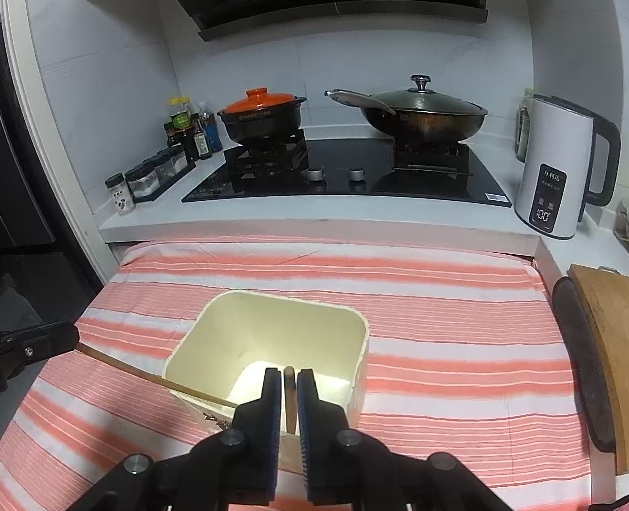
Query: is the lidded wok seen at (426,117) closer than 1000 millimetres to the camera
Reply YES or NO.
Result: YES
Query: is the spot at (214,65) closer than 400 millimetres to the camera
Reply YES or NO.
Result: NO
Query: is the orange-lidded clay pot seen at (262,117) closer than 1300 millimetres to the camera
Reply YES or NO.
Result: YES
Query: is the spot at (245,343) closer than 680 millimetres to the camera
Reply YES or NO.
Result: YES
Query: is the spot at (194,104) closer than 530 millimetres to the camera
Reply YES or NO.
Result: NO
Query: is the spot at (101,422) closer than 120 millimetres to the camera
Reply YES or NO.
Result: NO
